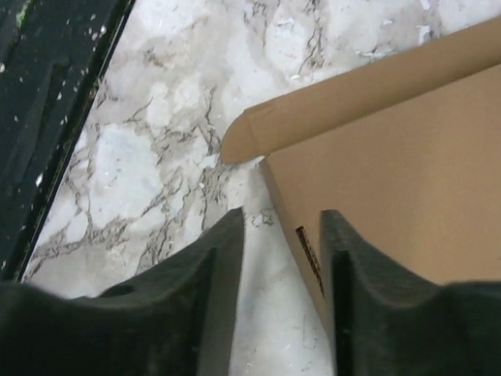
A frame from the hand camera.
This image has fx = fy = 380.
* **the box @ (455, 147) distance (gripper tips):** 121 millimeters
